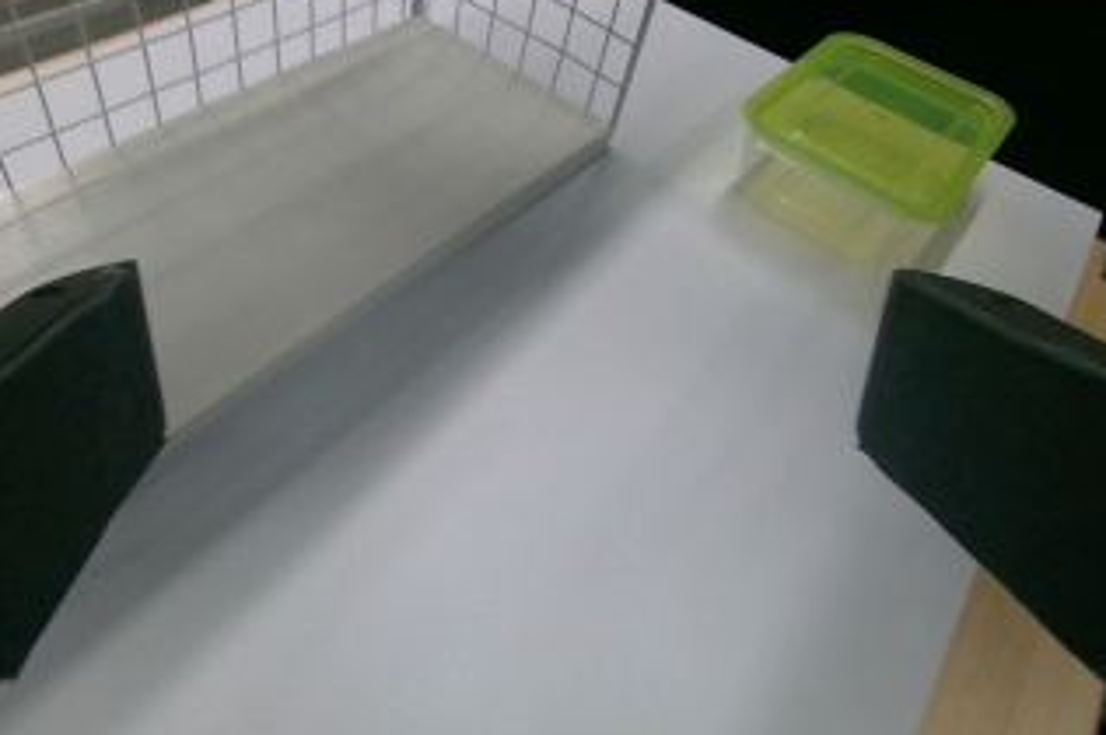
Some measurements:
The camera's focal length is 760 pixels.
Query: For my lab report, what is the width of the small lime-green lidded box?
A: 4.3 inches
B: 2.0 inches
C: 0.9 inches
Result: A
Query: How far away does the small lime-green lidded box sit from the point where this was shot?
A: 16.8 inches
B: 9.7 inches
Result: A
